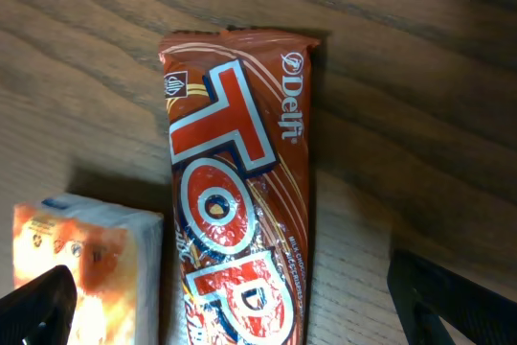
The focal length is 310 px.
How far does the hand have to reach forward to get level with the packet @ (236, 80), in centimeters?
2.4 centimeters ahead.
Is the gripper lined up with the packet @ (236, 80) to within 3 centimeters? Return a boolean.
false
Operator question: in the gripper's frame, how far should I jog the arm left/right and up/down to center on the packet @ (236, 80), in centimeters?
Shift 0.4 centimeters to the right and 5.7 centimeters up.
